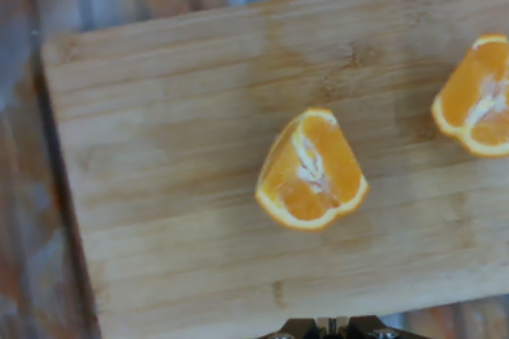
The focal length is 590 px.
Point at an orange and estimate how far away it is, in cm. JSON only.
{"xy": [311, 190], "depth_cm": 39.0}
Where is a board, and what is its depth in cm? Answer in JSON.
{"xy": [179, 90], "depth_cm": 42.5}
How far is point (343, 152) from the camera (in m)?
0.387
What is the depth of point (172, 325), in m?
0.432
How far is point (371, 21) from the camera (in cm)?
42.3
